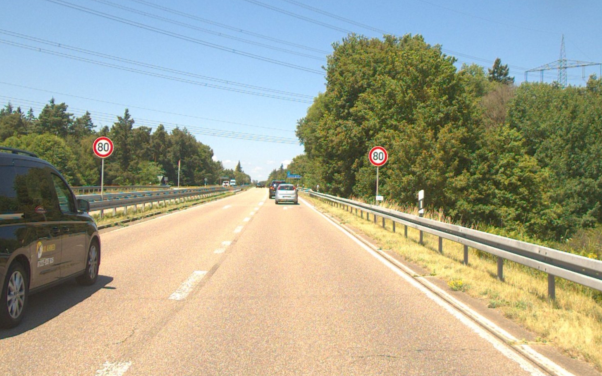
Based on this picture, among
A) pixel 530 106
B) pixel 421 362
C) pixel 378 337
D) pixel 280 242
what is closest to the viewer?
pixel 421 362

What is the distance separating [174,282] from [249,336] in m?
3.80

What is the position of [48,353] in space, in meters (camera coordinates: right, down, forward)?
(-2.26, 1.41, 5.98)

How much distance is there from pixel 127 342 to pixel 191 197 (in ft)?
149

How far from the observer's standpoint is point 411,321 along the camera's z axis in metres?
7.60

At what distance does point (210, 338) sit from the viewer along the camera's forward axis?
263 inches

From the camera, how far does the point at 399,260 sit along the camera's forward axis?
535 inches

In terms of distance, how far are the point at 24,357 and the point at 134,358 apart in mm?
951

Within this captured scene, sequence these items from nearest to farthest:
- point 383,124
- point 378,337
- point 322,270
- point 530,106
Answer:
point 378,337
point 322,270
point 383,124
point 530,106

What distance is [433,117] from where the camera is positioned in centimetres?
4172

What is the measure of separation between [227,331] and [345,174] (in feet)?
153

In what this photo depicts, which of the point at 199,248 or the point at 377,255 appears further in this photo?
the point at 199,248

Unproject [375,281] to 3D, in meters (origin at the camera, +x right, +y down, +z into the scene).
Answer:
(1.19, 1.43, 10.76)

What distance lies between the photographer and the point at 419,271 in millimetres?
12042

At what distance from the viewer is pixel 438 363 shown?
5.80 metres

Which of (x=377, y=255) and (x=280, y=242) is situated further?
(x=280, y=242)

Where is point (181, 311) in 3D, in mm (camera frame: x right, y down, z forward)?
(-1431, 1416, 8007)

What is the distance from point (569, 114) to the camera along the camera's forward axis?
55591 millimetres

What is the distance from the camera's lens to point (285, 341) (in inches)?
257

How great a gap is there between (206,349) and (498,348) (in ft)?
9.12

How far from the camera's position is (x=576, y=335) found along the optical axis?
6.62 metres

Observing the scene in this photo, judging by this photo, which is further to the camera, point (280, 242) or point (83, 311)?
point (280, 242)

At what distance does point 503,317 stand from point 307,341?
8.79ft
